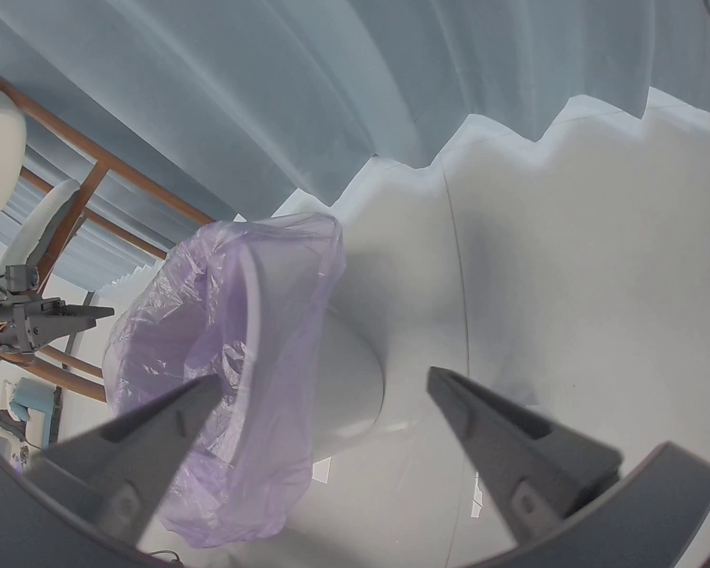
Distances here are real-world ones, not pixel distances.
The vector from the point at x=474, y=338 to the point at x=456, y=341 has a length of 22 mm.
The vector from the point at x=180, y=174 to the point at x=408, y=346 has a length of 563 mm.
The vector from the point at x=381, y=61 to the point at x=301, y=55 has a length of 120 mm.
